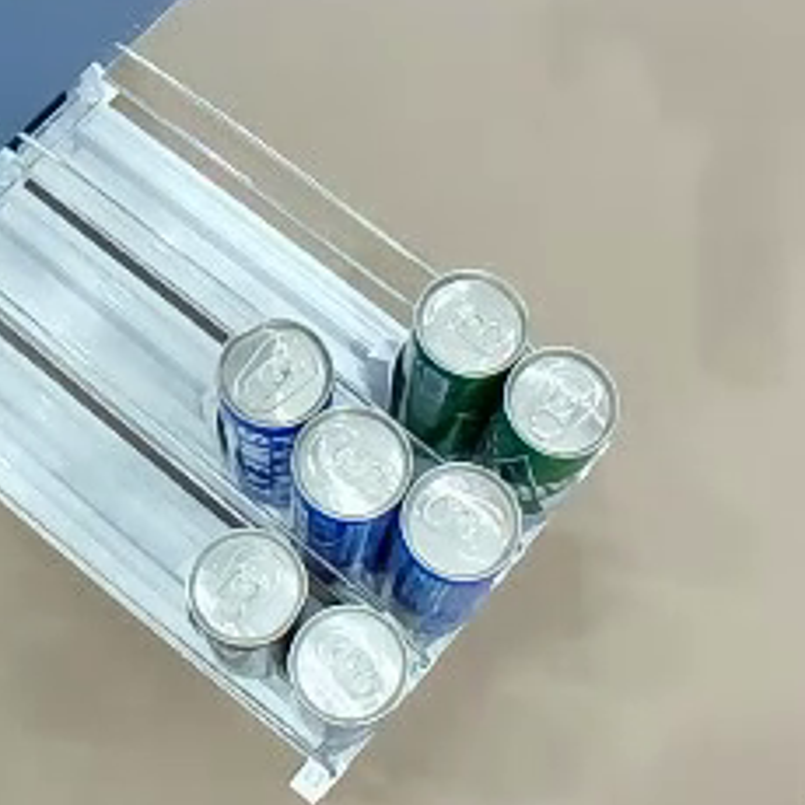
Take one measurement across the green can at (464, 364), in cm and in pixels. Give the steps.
True span: about 4.4 cm
Edges: (409, 339), (502, 381)
Span in the image = sqrt((502 - 409)^2 + (381 - 339)^2) = 102 px
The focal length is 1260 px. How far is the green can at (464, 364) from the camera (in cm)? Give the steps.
Distance = focal length * true span / span in the image = 1260 * 4.4 / 102 = 54.4 cm
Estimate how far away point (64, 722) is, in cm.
64.8
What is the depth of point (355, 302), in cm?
69.8
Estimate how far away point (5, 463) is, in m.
0.68
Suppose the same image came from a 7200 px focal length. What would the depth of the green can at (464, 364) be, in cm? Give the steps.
Distance = focal length * true span / span in the image = 7200 * 4.4 / 102 = 310.6 cm
